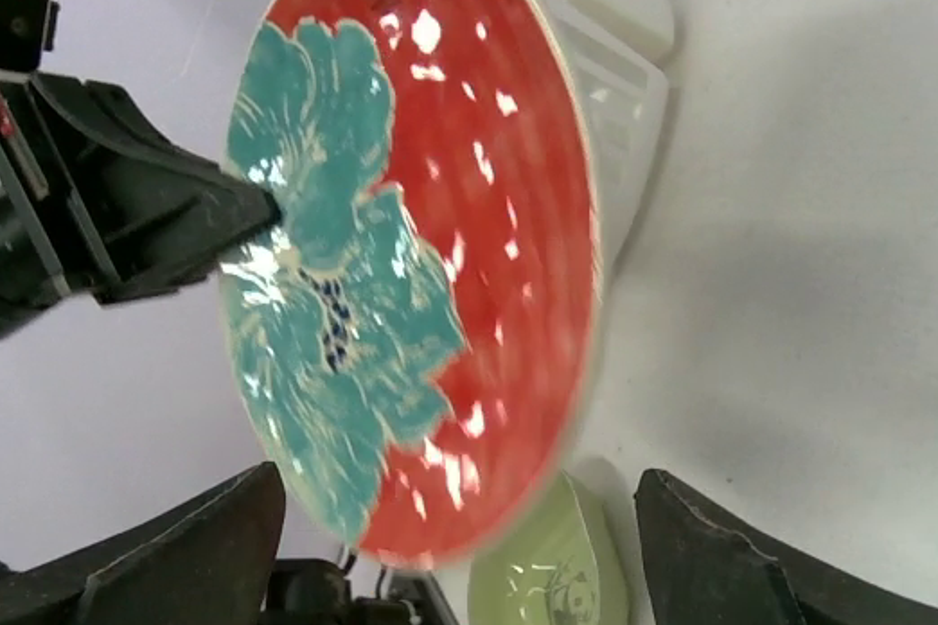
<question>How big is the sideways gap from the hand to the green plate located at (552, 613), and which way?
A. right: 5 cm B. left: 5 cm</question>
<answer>A</answer>
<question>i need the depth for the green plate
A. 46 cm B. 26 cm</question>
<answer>A</answer>
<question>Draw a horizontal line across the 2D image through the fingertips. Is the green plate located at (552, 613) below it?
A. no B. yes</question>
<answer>B</answer>
